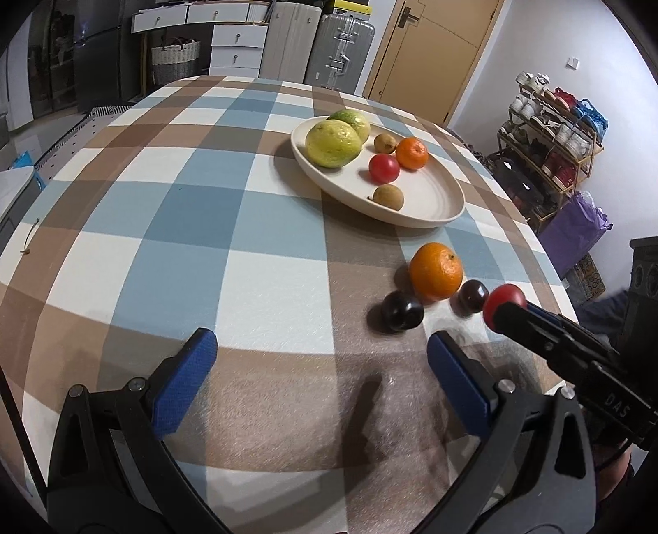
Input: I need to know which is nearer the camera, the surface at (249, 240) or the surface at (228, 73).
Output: The surface at (249, 240), it seems.
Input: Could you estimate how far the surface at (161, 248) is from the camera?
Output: I'd estimate 14.3 cm.
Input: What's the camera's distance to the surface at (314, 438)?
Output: Roughly 10.0 cm from the viewpoint.
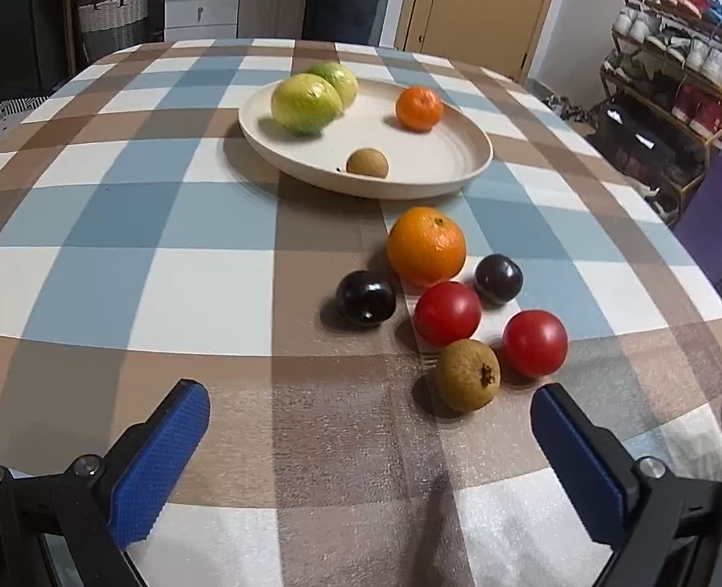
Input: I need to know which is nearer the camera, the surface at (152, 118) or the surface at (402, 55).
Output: The surface at (152, 118), it seems.
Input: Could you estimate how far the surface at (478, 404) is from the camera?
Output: I'd estimate 14.1 cm.
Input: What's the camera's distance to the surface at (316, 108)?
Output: Roughly 25.2 cm from the viewpoint.
